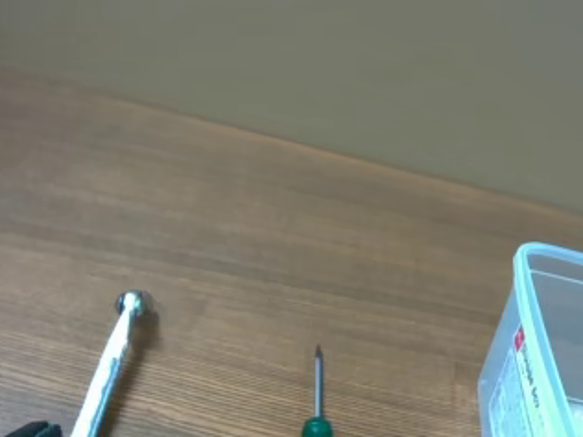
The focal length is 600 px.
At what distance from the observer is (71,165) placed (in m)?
0.50

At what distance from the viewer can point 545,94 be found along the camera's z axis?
551mm

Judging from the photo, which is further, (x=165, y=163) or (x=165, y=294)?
(x=165, y=163)

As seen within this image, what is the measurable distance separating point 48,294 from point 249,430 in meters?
0.15

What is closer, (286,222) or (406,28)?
(286,222)

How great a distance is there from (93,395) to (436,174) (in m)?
0.42

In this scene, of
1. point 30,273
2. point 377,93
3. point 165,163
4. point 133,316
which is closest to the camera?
point 133,316

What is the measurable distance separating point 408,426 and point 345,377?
4.6 cm

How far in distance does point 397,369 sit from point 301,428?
7.9 cm

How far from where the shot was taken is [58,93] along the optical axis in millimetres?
608

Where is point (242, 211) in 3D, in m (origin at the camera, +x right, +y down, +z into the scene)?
(-0.037, -0.005, 0.484)

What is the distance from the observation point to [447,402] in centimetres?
33.9

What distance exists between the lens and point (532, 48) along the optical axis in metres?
0.53

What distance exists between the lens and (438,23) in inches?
21.25

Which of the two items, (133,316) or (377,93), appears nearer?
(133,316)

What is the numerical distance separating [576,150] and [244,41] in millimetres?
341

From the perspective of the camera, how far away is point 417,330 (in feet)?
1.28

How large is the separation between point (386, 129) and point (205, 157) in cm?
18.0

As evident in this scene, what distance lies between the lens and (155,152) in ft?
1.77

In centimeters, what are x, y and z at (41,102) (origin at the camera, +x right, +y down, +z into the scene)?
(-22.8, -10.7, 58.5)

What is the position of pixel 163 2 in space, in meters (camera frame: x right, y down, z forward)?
(-0.116, -0.199, 0.577)

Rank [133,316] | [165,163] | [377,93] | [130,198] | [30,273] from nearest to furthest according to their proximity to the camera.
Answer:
1. [133,316]
2. [30,273]
3. [130,198]
4. [165,163]
5. [377,93]

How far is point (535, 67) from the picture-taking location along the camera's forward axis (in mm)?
541
